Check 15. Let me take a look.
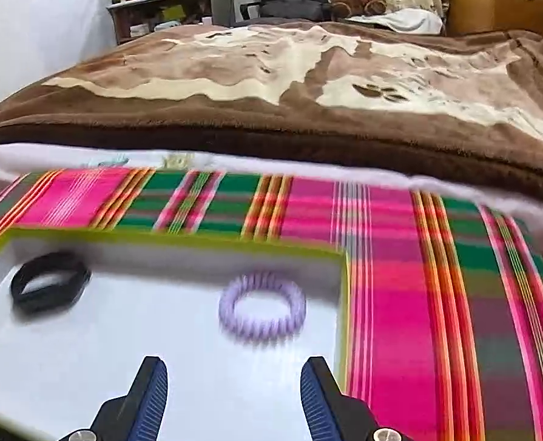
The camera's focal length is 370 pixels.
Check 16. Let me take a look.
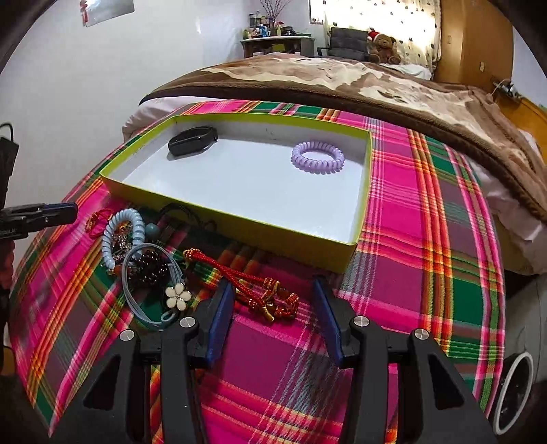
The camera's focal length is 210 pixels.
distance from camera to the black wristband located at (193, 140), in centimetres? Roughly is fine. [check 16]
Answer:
23 centimeters
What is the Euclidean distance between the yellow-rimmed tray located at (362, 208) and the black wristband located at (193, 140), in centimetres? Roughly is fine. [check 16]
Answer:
21 centimeters
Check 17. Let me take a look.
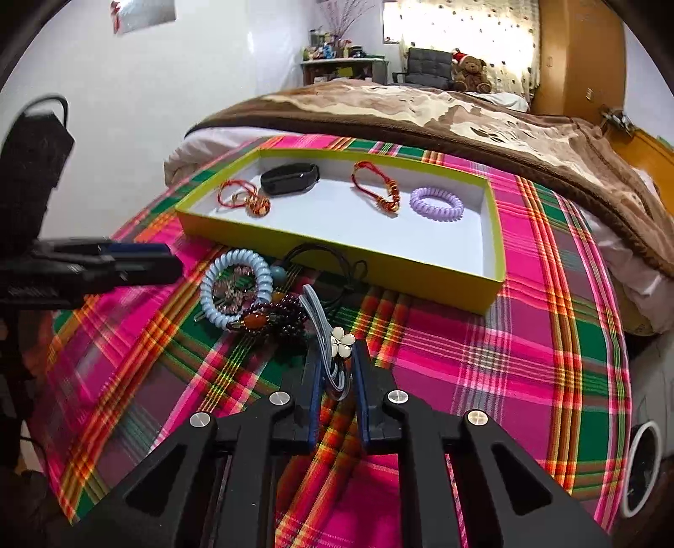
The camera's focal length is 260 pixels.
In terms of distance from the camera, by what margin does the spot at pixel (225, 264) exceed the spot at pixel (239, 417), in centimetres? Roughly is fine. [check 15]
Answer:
7 centimeters
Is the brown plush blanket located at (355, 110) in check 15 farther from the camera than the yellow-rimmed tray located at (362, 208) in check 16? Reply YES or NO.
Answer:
YES
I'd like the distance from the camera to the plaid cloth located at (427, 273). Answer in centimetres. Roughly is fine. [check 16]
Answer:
12 centimeters
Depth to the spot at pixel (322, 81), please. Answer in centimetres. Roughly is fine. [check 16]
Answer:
63 centimeters
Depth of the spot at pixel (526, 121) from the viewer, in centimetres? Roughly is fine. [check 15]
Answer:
72 centimeters
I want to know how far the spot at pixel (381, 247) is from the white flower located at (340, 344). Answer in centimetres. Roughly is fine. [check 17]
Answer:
10 centimeters
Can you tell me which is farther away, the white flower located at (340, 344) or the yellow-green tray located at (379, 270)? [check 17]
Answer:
the yellow-green tray
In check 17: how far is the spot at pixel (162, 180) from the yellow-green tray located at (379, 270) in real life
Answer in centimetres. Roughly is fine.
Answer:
159 centimeters
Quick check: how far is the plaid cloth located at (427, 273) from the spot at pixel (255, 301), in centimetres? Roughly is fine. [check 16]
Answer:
12 centimeters
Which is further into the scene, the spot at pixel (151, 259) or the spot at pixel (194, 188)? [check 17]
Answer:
the spot at pixel (194, 188)
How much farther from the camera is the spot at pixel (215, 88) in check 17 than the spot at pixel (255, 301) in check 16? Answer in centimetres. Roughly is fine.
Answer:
110 centimeters
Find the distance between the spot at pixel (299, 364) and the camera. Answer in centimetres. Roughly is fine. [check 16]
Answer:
10 centimeters
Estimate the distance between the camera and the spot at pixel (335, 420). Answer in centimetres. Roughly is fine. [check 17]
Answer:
12 centimeters
